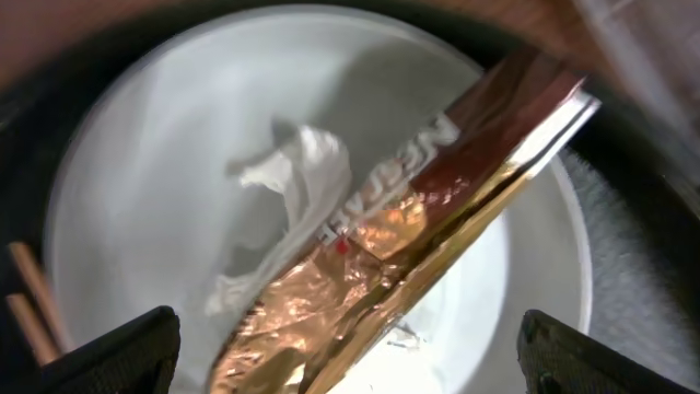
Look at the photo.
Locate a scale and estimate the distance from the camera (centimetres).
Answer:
scale not found
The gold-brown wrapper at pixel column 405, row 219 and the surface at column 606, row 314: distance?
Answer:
9.8 centimeters
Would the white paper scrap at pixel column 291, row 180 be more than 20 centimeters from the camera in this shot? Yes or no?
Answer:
no
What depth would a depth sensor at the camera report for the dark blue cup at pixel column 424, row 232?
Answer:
not in the image
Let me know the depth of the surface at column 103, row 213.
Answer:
13.8 centimeters
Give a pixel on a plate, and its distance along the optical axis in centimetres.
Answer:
column 164, row 164, 13.8 centimeters
